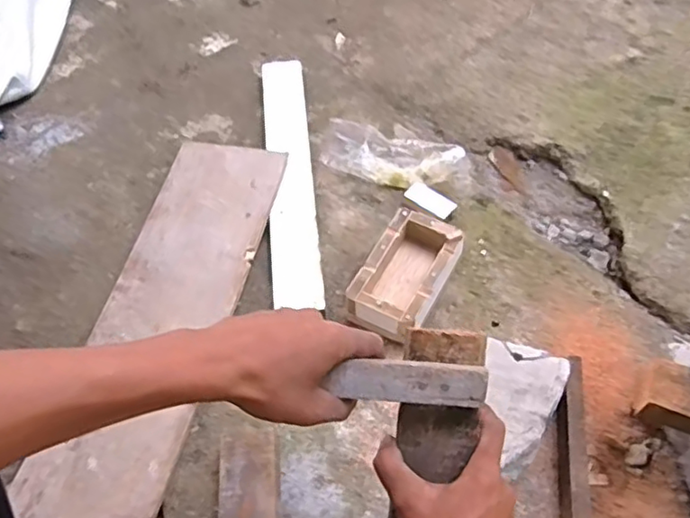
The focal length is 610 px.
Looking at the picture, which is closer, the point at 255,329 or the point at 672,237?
the point at 255,329

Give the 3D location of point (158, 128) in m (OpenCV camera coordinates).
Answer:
(-0.299, -0.203, 1.050)

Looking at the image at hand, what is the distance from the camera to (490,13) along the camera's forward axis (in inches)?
47.71

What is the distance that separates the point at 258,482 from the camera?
647 millimetres

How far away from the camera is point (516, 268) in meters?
0.86

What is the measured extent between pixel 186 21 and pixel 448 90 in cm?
51.1

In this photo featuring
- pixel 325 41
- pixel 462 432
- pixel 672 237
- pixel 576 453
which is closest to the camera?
pixel 462 432

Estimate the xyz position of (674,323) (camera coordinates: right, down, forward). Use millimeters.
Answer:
(455, 92, 819)

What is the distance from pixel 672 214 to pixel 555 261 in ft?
0.68

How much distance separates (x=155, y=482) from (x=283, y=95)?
0.66 m

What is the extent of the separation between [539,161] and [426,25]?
1.180ft

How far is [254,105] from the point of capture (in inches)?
42.16

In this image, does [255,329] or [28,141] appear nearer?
[255,329]

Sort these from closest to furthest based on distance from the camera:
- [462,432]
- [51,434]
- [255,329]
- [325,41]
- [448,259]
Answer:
1. [51,434]
2. [255,329]
3. [462,432]
4. [448,259]
5. [325,41]

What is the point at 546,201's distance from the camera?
3.268 feet

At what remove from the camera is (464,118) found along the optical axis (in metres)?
1.06

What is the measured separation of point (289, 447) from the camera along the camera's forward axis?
70.8 cm

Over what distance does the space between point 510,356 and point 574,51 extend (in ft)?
2.25

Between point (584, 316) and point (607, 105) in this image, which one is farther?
point (607, 105)

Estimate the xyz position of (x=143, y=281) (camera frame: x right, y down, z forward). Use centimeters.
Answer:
(-27.5, 3.7, 85.8)

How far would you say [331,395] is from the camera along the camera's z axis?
0.41 meters

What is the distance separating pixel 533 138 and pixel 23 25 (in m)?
0.88

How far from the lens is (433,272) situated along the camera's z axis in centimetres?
79.2
